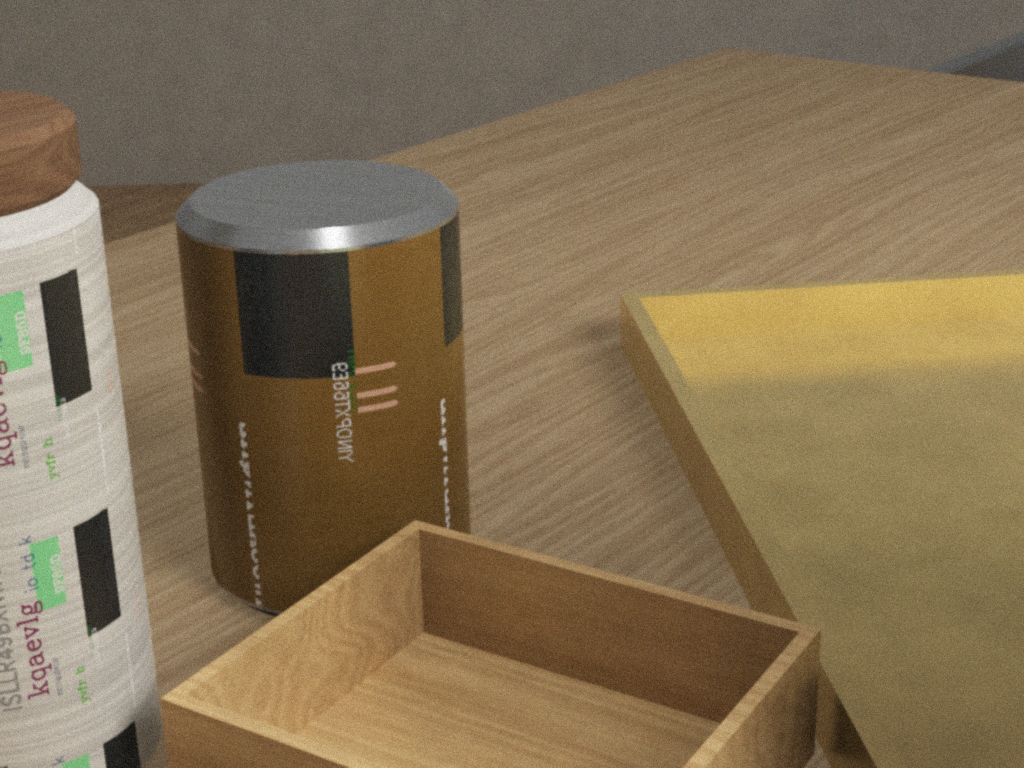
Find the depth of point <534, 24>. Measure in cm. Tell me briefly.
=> Depth: 327.8 cm.
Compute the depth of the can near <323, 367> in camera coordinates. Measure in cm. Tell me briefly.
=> Estimated at 41.5 cm.
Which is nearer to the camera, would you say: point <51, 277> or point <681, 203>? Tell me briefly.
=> Looks like point <51, 277>.
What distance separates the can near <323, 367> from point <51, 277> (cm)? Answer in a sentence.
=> I get 10.1 cm.
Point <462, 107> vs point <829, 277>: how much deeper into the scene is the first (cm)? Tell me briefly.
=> About 263.7 cm further away.
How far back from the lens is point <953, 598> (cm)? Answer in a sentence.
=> I'd say 44.5 cm.
